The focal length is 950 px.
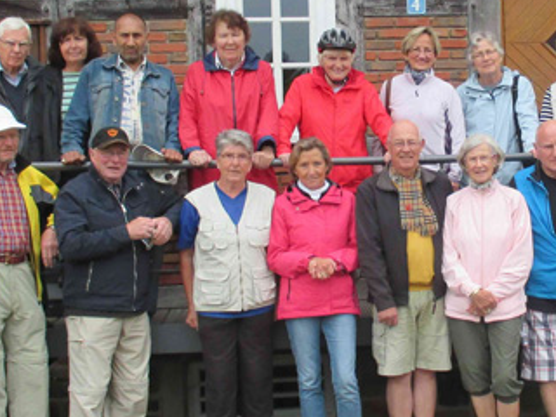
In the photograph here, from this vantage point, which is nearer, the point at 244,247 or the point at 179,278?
the point at 244,247

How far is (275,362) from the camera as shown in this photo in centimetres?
609

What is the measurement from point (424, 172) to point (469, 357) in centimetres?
96

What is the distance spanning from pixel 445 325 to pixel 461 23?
9.50 feet

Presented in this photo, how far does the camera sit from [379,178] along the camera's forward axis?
15.7 ft

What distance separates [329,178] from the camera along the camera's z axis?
5175mm

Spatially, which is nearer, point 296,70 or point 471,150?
point 471,150

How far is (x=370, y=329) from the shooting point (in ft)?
17.4

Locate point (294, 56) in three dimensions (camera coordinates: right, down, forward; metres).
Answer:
(0.13, -1.11, 7.01)

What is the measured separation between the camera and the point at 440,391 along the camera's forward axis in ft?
18.7

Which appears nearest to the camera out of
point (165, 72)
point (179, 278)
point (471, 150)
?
point (471, 150)

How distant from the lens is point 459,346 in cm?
476

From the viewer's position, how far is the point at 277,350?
5800mm

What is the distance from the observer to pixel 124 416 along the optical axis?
4.99 metres

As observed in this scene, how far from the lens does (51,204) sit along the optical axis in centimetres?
516

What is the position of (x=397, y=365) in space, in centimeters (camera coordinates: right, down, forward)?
(60, 79, 477)

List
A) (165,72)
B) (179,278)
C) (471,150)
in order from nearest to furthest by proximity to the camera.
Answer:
(471,150) < (165,72) < (179,278)

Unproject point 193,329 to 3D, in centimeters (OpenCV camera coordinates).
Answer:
(-45, 66, 534)

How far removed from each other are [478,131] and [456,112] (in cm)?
18

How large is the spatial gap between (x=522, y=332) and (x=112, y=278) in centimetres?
207

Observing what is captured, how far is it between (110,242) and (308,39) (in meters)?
2.85

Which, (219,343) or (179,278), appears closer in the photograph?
(219,343)

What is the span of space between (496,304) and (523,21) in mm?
3144
